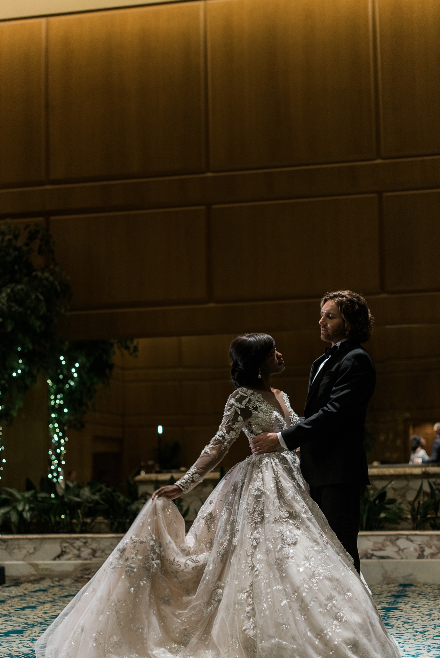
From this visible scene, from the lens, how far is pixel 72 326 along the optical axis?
319 inches

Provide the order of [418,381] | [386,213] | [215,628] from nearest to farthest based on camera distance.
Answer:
1. [215,628]
2. [386,213]
3. [418,381]

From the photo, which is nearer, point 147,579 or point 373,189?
point 147,579

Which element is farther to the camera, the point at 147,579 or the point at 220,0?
the point at 220,0

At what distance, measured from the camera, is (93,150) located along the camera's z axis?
8158 mm

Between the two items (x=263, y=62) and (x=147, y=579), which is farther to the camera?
(x=263, y=62)

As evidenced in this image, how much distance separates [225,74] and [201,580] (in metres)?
6.18

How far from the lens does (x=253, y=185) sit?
7.82 m

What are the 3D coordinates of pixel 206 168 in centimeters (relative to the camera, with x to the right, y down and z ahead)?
(-14, -171, 797)

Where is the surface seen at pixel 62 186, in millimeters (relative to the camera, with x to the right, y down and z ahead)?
(-1729, -1563, 8212)

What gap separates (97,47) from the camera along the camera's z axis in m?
8.23

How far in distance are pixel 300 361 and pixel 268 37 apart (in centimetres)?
353

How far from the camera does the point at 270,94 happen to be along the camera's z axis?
7.83m

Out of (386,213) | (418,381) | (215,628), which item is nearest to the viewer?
(215,628)

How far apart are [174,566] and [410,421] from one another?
20.9 feet

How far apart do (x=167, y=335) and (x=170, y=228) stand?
1153 millimetres

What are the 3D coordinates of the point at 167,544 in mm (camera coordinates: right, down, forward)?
(-222, 903, 3091)

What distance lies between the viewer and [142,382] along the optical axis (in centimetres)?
960

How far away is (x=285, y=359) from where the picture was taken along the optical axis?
8.56m

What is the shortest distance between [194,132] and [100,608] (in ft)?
19.5

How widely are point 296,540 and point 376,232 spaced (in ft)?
16.9

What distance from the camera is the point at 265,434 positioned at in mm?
3183

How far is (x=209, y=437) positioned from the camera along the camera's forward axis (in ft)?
31.4
